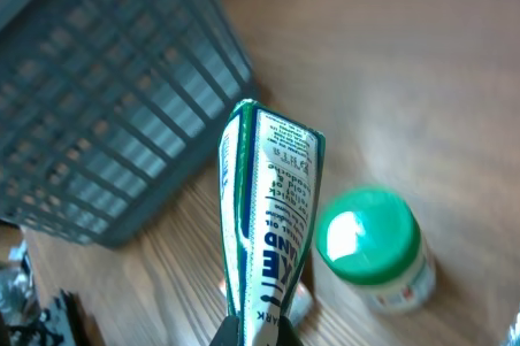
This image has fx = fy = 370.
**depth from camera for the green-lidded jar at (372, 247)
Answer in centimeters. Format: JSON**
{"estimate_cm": 23.2}

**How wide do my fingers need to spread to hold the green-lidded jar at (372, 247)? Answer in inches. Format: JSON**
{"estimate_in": 2.3}

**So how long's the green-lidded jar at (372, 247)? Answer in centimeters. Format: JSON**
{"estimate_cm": 9.7}

